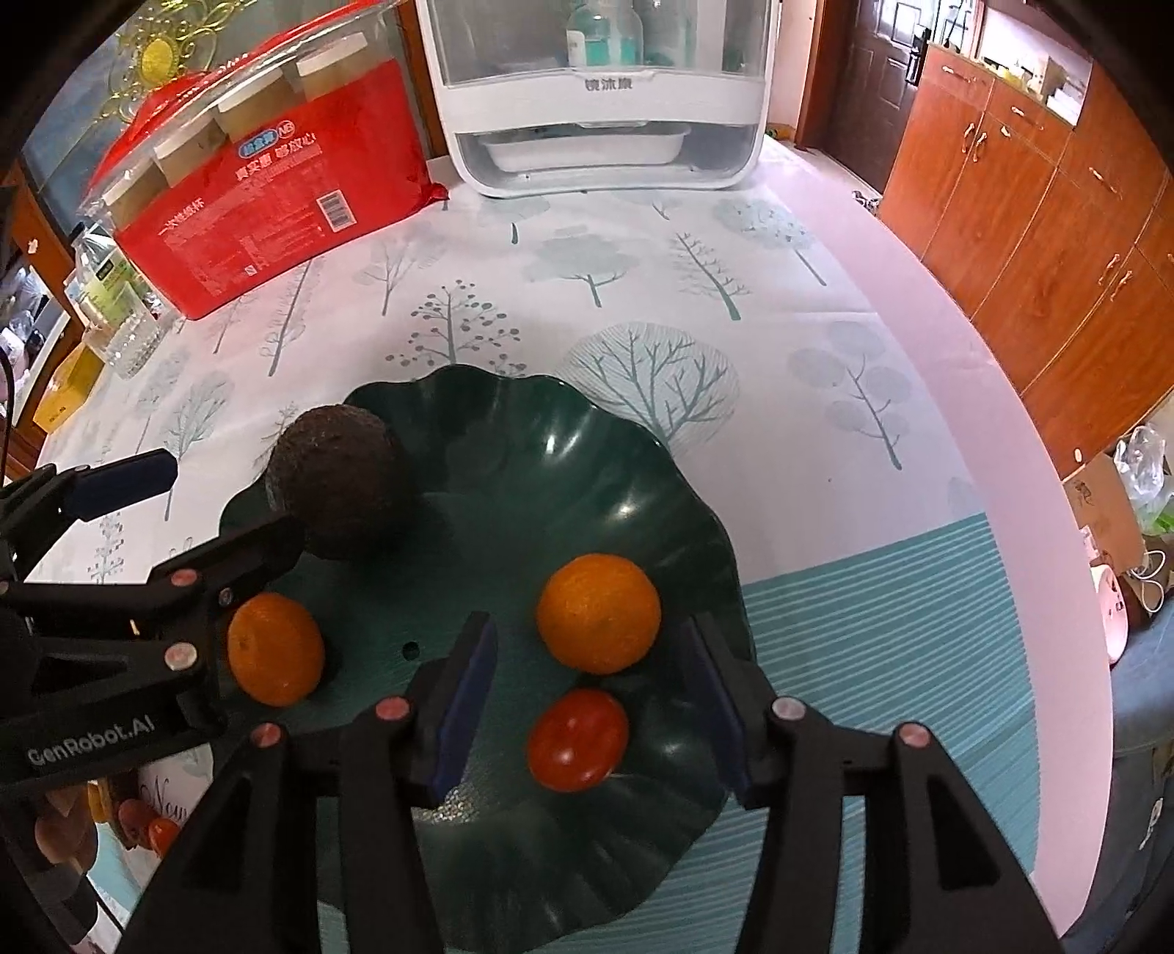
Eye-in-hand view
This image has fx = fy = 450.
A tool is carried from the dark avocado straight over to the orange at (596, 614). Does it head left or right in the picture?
right
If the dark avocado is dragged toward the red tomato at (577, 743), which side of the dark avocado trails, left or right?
left
